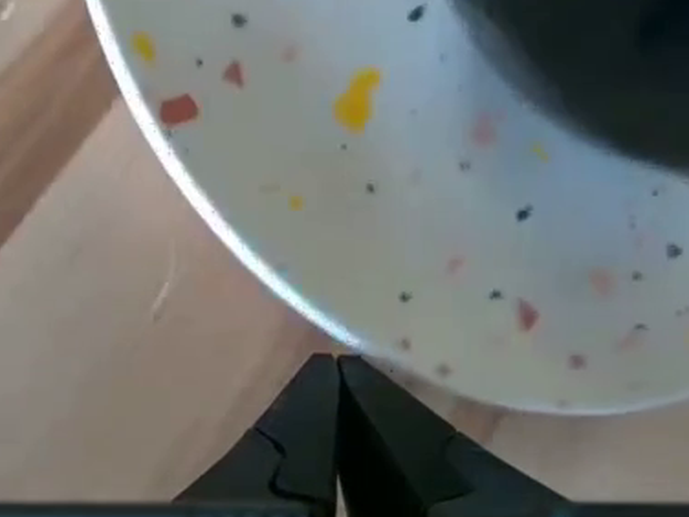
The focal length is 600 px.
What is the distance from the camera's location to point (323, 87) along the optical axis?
0.114m

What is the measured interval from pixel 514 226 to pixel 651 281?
0.111 ft

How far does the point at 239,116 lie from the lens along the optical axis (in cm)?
10.4

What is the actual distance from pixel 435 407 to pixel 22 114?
95mm

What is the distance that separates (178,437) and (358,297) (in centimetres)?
4.2

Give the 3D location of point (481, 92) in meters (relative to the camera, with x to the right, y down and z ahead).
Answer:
(0.027, -0.034, 0.125)

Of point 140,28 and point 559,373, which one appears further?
point 559,373

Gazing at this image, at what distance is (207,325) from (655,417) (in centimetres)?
10.7

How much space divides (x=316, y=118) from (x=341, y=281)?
0.102 feet

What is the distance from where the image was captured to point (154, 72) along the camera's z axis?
3.79 inches

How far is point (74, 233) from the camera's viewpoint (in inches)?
3.99

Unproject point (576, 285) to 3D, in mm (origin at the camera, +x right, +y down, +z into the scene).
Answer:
(47, 6, 126)

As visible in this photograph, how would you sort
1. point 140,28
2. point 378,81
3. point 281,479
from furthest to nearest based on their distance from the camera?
1. point 378,81
2. point 140,28
3. point 281,479

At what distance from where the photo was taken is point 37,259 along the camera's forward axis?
99mm

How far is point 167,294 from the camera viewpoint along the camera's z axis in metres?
0.106

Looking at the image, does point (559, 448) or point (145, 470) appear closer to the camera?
point (145, 470)

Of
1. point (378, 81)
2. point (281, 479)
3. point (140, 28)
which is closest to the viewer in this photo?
point (281, 479)

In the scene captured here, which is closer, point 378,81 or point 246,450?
point 246,450

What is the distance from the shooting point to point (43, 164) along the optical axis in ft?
0.329

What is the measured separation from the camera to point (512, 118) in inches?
4.99

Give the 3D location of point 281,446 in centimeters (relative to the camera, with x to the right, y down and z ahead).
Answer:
(-0.7, 2.2, 6.8)

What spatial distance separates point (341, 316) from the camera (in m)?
0.104

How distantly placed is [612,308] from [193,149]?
0.091m
